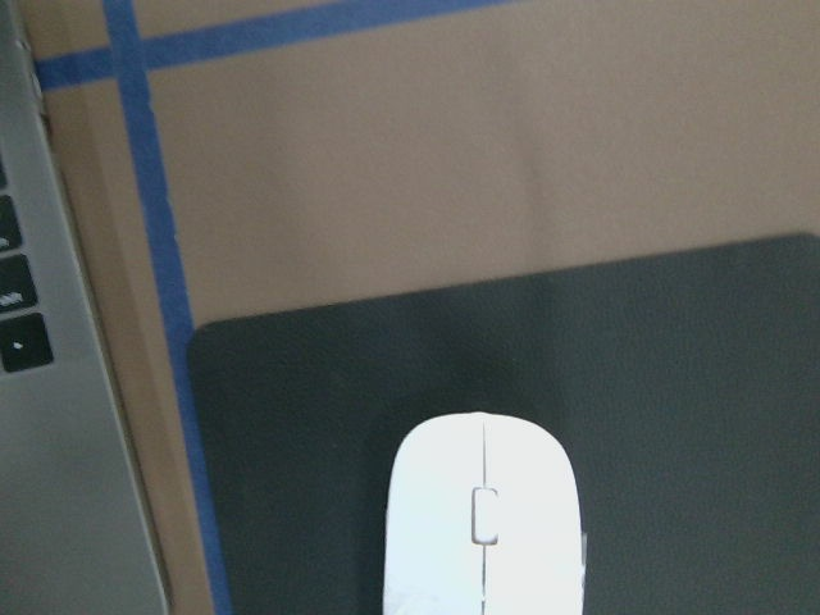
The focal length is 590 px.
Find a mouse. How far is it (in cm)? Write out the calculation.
Position in the image: (482, 532)
Edge pixels: (386, 513), (579, 513)
Apparent size = 579 - 386 = 193 px
Physical size ~ 5.6 cm
Depth = focal length * physical size / apparent size = 590 * 5.6 / 193 = 17.1 cm
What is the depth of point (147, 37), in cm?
19.3
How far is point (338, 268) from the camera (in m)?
0.195
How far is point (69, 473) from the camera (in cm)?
19.5
